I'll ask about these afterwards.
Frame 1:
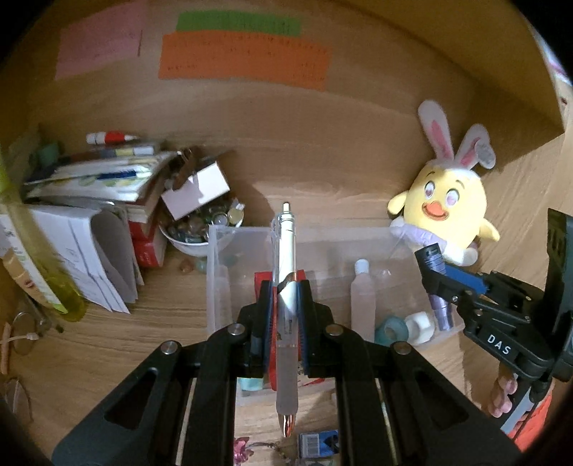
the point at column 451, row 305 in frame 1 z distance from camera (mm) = 152
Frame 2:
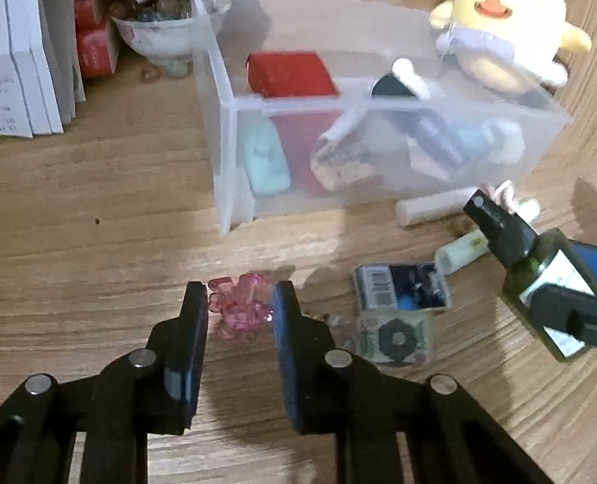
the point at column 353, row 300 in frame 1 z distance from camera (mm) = 250
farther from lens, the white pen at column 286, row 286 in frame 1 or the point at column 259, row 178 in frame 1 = point at column 259, row 178 in frame 1
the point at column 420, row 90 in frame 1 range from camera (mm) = 252
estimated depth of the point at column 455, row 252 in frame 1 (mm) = 255
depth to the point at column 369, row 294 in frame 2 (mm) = 162
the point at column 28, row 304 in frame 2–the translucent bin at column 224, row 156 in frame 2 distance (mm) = 119
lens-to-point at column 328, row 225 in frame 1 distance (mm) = 397
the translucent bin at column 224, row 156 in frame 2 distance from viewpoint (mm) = 134
